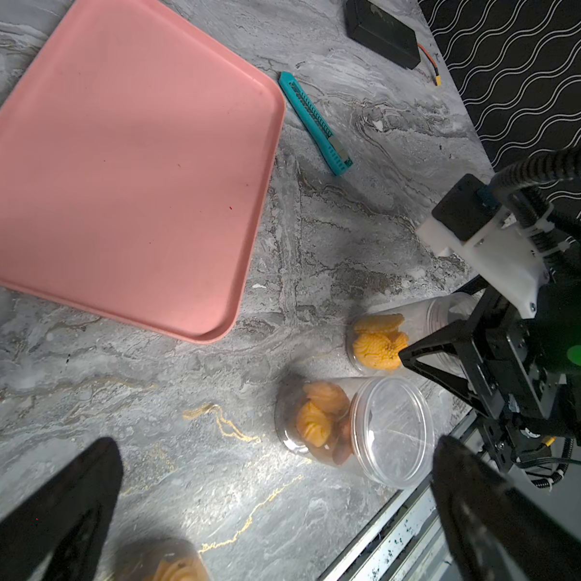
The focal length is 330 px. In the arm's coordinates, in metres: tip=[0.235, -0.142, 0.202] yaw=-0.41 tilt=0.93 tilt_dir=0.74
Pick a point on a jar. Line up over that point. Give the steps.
Jar: at (352, 422)
Where the gripper would land: (161, 424)
Error right in the image ≈ 0.101 m
Error up in the image ≈ 0.004 m
Image right, in the arm's axes = (cos(yaw), sin(yaw)) = (cos(-0.41), sin(-0.41)) = (0.917, -0.399)
Image up, in the arm's axes = (-sin(yaw), cos(yaw)) = (0.399, 0.917)
Move = error right · image right + error up · image up = 0.101 · (0.917, -0.399) + 0.004 · (0.399, 0.917) = (0.094, -0.037) m
Goal = tip + move = (0.235, -0.142) + (0.094, -0.037) = (0.329, -0.179) m
Length of the move = √(0.094² + (-0.037)²) = 0.101 m
Lined up already (within 0.02 m)? 0.101 ≥ 0.02, so no
